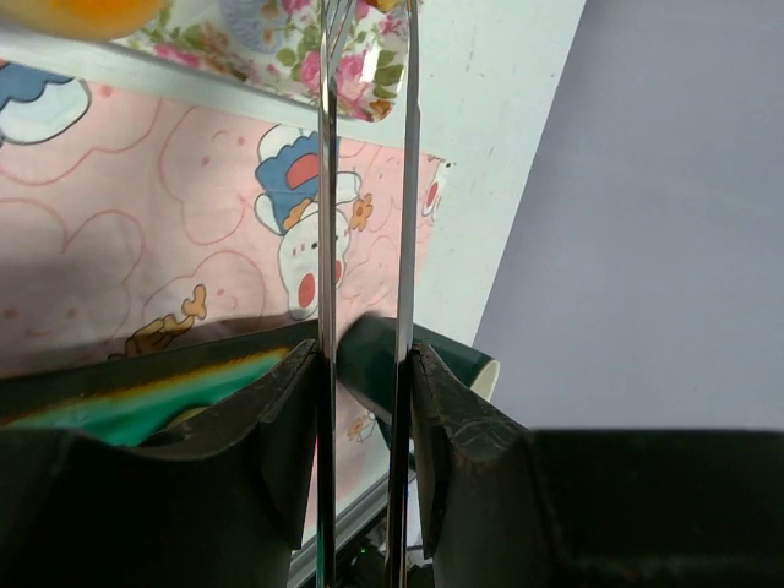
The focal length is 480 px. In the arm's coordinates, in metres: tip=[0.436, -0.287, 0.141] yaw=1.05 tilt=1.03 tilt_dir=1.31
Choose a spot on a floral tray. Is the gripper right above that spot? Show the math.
Floral tray: pixel (260, 43)
Spot straight below the gripper: (365, 352)
Gap right in the image: about 0.084 m (measured in the arm's xy plane; from this camera angle, the point appears left of the landing spot)
Gap up in the image: about 0.064 m
Image right, in the arm's axes = (cos(yaw), sin(yaw)) = (cos(1.05), sin(1.05)) = (0.498, 0.867)
Image up, in the arm's axes = (-sin(yaw), cos(yaw)) = (-0.867, 0.498)
Move = gap right * image right + gap up * image up = 0.084 * (0.498, 0.867) + 0.064 * (-0.867, 0.498) = (-0.014, 0.105) m
New position = tip + move = (0.436, -0.287) + (-0.014, 0.105) = (0.422, -0.182) m
Length of the move = sqrt((-0.014)^2 + 0.105^2) = 0.106 m
Lined up (within 0.02 m)? 0.106 >= 0.02, so no
